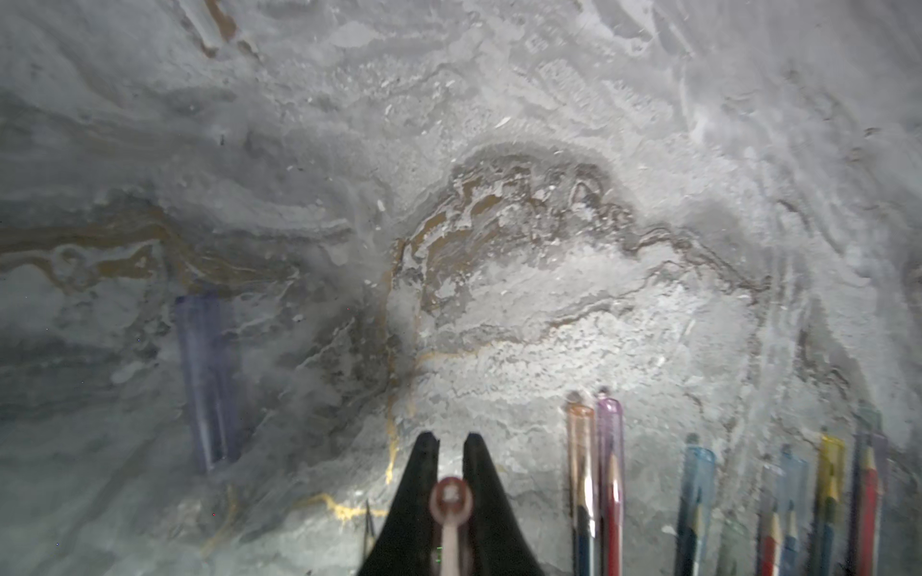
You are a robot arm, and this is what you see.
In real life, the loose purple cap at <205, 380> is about 4.7 centimeters long.
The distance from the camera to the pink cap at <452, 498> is 7.0 centimeters.
